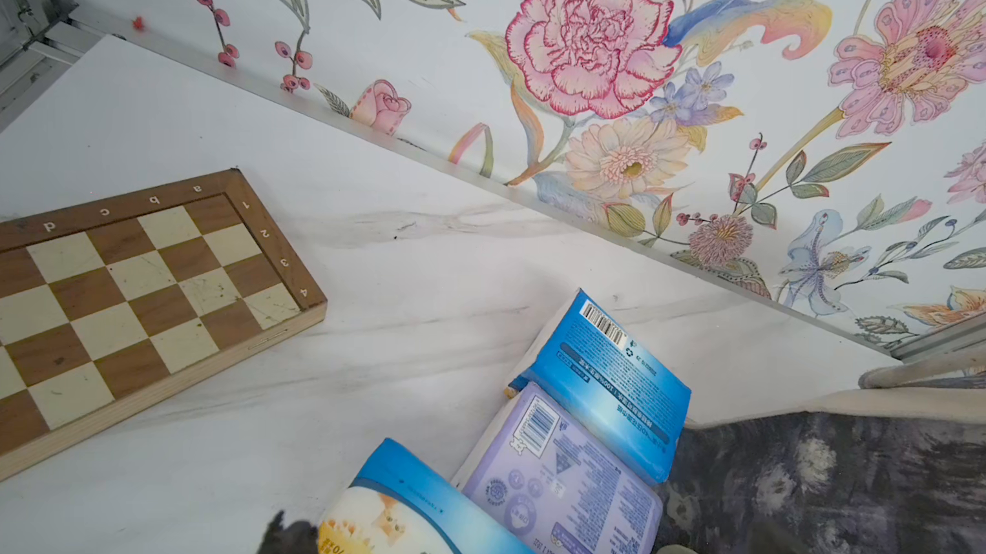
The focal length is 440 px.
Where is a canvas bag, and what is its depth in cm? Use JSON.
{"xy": [968, 480], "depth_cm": 24.2}
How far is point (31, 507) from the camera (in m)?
0.220
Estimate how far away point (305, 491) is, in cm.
27.7
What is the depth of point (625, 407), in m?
0.337
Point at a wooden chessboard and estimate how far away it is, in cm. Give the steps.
Pixel: (85, 308)
Edge pixels: (27, 217), (126, 416)
Apparent size = √((126 − 27)² + (416 − 217)²) = 222 px
Real size ≈ 12.2 cm
Depth = focal length × real size / apparent size = 440 × 12.2 / 222 = 24.2 cm
